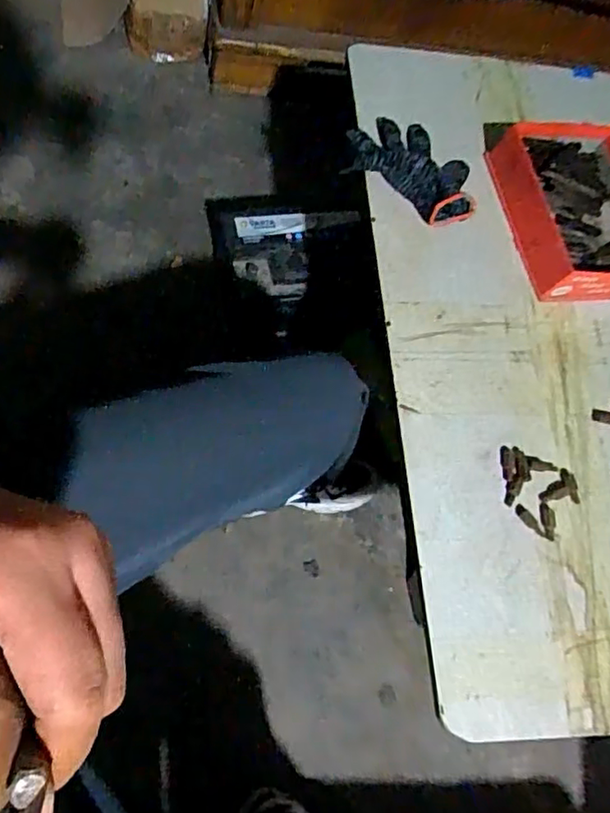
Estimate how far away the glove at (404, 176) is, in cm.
67.6
